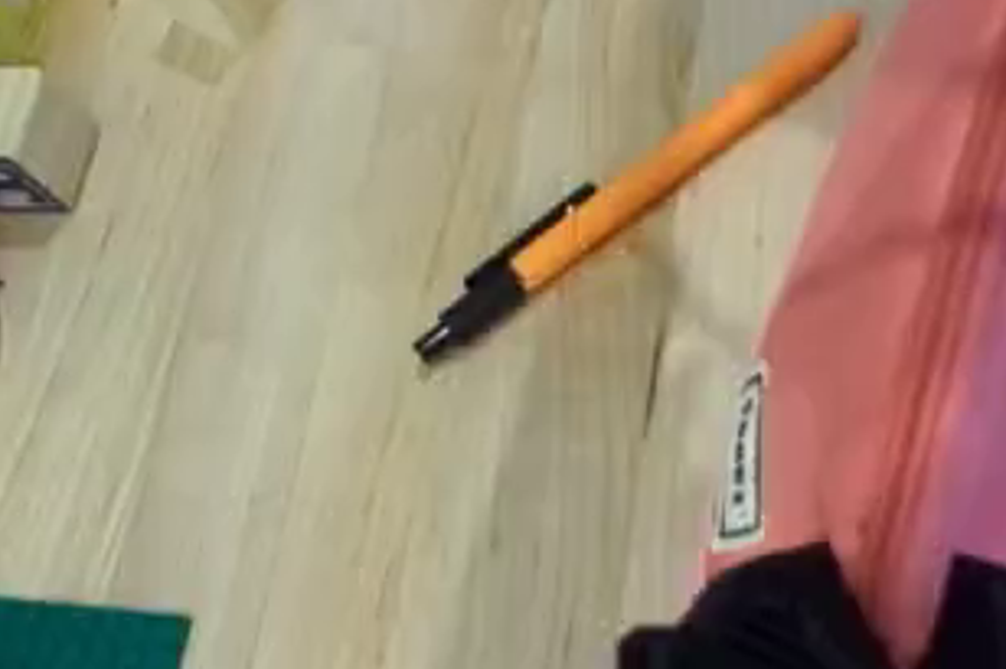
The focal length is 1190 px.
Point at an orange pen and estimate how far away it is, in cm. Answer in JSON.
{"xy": [599, 210], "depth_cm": 30.5}
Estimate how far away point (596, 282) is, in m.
0.309
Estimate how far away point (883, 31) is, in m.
0.314
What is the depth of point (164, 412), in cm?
32.6
